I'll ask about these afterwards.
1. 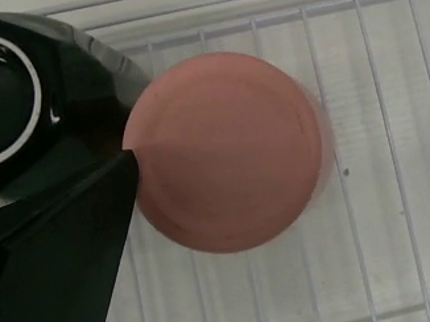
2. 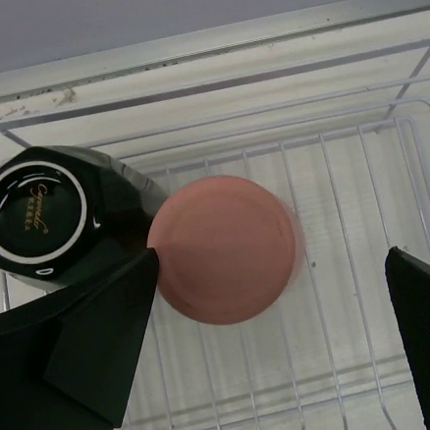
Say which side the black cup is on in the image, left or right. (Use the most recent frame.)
Left

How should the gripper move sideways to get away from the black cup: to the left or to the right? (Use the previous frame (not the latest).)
Right

